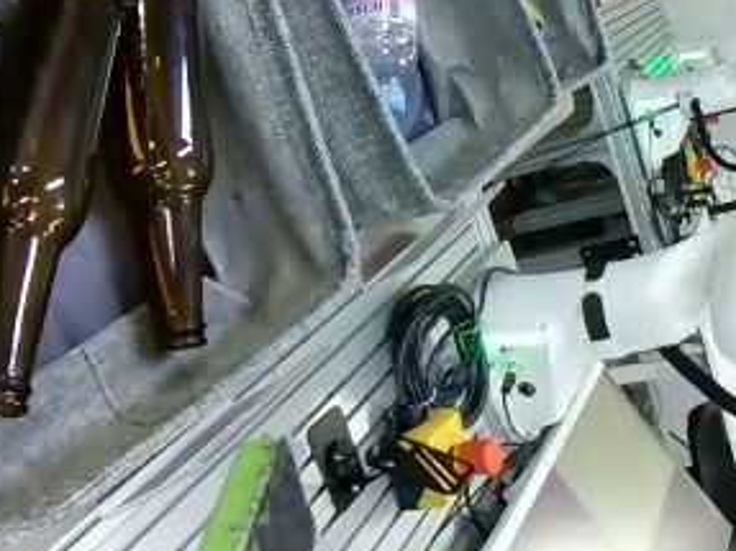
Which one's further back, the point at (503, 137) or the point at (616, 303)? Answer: The point at (616, 303).
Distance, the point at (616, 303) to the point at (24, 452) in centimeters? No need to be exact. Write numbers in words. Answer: Seventy-seven centimetres.
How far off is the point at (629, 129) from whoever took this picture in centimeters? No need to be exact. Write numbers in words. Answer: Two hundred two centimetres.
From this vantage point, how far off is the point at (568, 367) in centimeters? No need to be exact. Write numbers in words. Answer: One hundred eight centimetres.
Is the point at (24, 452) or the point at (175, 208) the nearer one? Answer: The point at (24, 452).
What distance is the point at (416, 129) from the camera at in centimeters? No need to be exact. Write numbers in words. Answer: Seventy-six centimetres.
